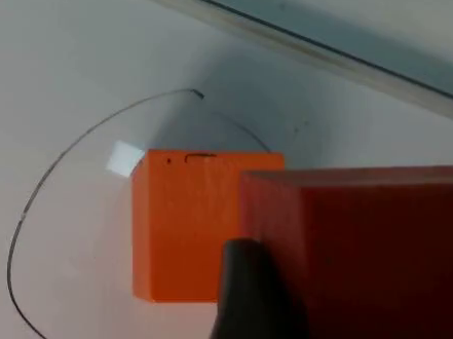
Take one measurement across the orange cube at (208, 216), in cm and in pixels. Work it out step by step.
Real size ≈ 4.7 cm
Endpoints: (208, 152), (208, 302)
Size in the image = 302 - 152 = 150 px
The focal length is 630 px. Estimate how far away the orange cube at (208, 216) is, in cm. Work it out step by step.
Depth = focal length * real size / size in the image = 630 * 4.7 / 150 = 19.7 cm
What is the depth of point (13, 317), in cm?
24.9
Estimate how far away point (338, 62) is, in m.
0.292
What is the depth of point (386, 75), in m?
0.293
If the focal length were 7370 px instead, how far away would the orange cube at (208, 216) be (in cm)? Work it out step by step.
Depth = focal length * real size / size in the image = 7370 * 4.7 / 150 = 230.9 cm
